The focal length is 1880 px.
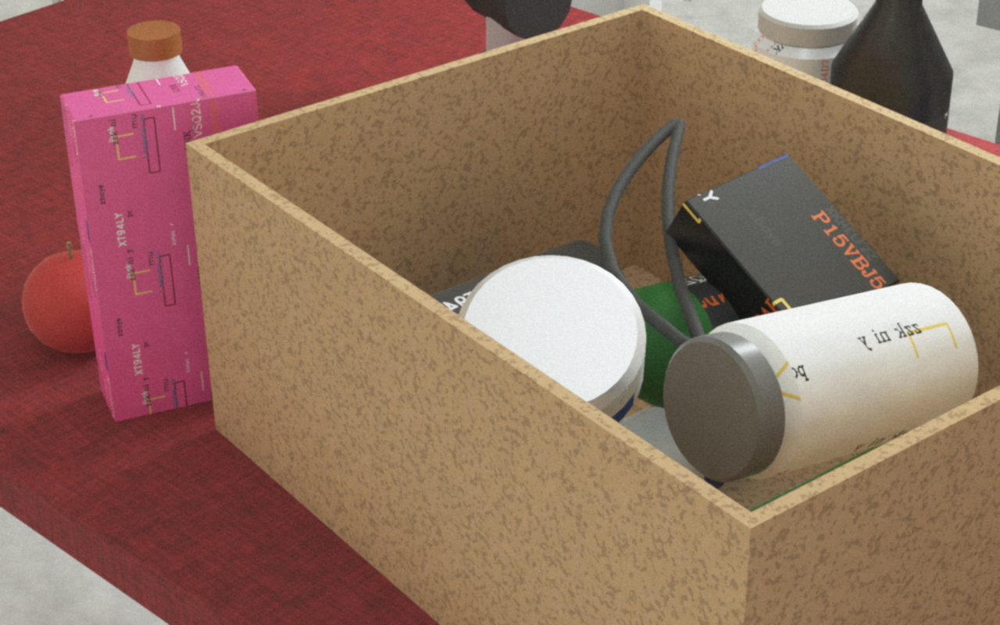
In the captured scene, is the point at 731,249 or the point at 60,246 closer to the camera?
the point at 731,249

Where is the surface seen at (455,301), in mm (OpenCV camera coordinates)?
(-24, -6, 988)

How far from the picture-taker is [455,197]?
3.433ft

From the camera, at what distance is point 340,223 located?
1.003 meters

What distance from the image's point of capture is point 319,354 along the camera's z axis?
0.884 m

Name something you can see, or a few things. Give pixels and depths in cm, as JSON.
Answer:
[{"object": "jar", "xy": [817, 381], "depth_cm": 76.6}]

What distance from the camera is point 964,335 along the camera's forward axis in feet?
2.689

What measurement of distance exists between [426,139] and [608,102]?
0.424ft

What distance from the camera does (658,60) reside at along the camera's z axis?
108.0 centimetres

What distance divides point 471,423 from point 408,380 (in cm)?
4.6

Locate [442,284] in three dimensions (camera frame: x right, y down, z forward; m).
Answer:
(-0.033, -0.016, 1.068)

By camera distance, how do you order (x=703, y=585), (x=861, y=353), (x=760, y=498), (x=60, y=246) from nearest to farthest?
(x=703, y=585), (x=861, y=353), (x=760, y=498), (x=60, y=246)

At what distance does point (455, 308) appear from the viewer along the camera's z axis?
0.983m

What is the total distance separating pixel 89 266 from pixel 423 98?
19.7cm

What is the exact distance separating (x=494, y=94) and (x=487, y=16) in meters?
0.310

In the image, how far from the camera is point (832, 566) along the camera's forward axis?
697 millimetres

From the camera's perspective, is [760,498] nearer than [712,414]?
No

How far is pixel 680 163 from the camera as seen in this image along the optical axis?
1.094m
